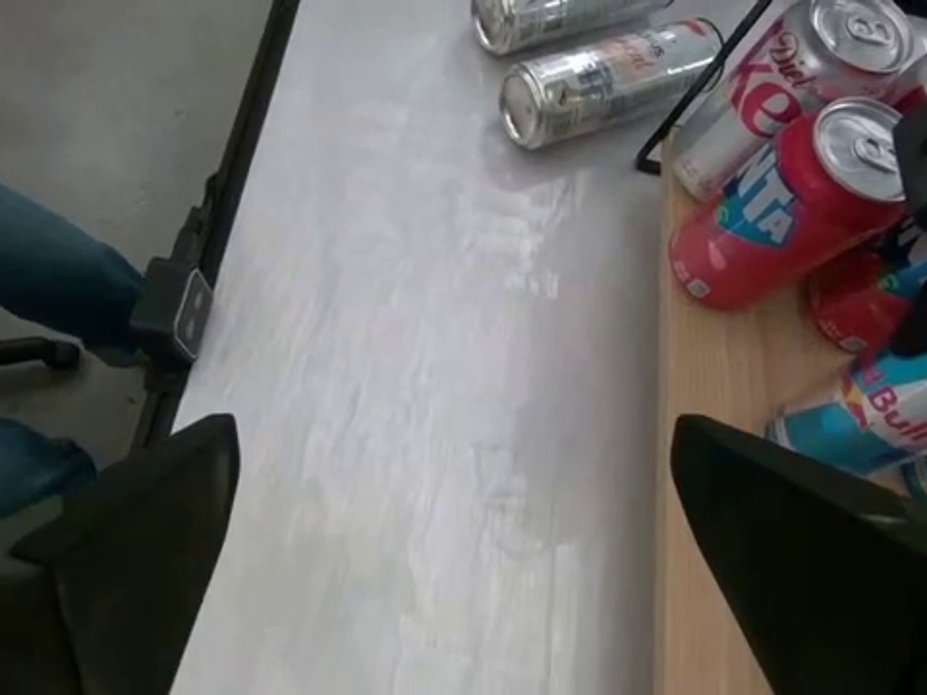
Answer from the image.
1. Compared with the right side of the image, does the left side show less or more of the blue can @ [902, 406]?
less
2. Scanning the gripper right-to-left across the camera view, does it line up with the red can @ [864, 288] after or before crossing where it is now?
before
